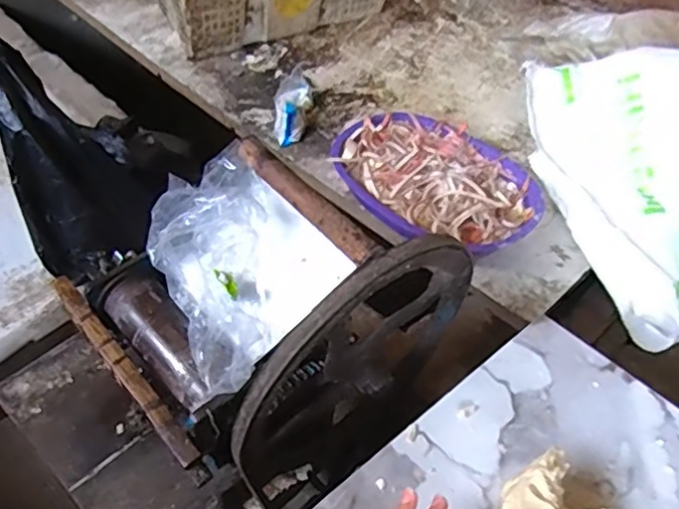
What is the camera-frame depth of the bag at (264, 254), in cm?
53.9
